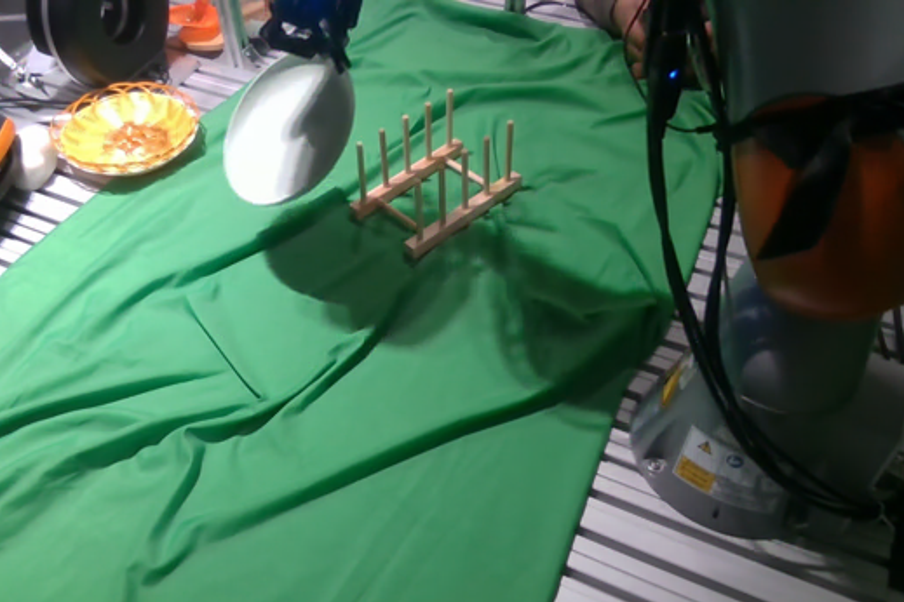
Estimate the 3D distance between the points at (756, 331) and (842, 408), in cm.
9.0
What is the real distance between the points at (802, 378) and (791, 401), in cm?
2.0
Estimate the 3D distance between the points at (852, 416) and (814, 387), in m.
0.049
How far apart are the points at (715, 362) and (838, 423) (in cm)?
10.8
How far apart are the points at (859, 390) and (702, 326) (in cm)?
13.0
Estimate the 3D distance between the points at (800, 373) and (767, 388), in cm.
2.8
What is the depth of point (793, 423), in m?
0.665
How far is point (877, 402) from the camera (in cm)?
67.4
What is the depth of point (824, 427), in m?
0.665
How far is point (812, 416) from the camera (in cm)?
65.7
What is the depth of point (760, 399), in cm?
66.4
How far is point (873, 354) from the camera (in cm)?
64.9
